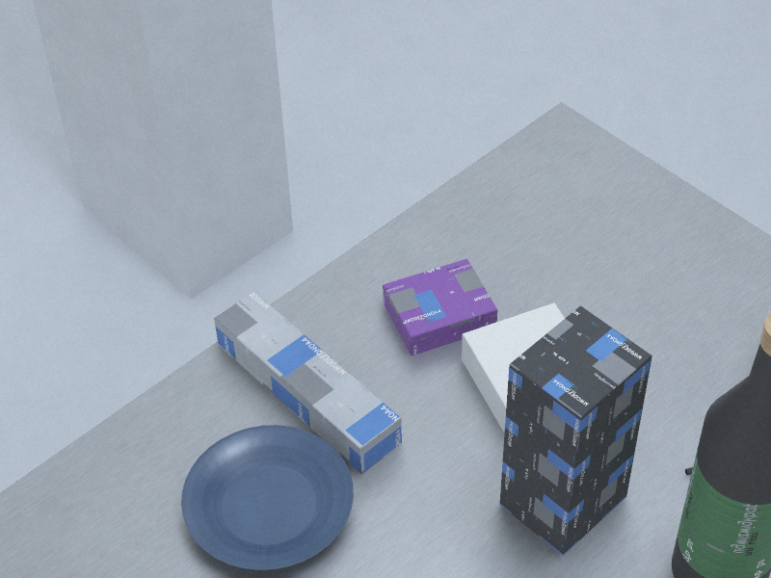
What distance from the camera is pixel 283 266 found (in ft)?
8.804

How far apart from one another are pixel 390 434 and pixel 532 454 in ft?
0.502

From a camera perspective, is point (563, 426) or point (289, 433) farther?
point (289, 433)

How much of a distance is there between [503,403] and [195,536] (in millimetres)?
279

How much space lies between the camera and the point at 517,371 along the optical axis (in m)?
1.101

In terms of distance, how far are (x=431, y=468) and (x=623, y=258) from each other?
30.2 centimetres

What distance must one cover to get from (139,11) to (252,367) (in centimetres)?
98.2

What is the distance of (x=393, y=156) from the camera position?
112.80 inches

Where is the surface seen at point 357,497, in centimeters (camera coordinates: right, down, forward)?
(-2.4, 17.4, 125.2)

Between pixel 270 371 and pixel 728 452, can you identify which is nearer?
pixel 728 452

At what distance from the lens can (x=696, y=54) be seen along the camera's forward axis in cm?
304.6

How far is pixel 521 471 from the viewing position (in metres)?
1.183

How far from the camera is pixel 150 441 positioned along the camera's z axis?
1.294 m

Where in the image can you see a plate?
[267, 497]

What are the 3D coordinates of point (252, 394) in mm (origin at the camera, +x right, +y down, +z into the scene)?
(-118, 93, 1325)

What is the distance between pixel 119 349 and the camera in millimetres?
2564

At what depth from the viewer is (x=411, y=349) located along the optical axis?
1343 millimetres

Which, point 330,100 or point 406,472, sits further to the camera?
point 330,100
